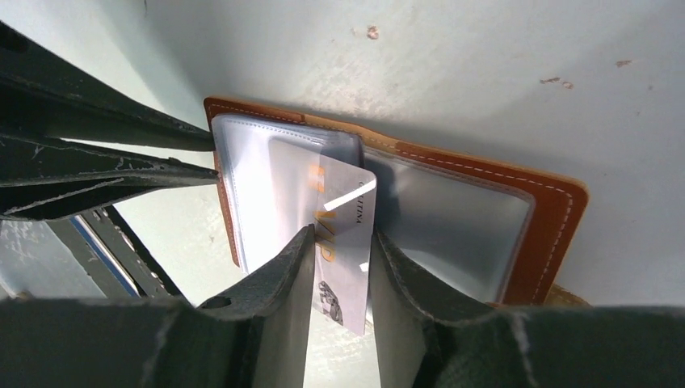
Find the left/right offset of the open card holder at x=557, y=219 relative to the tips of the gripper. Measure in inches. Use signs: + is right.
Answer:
2.8
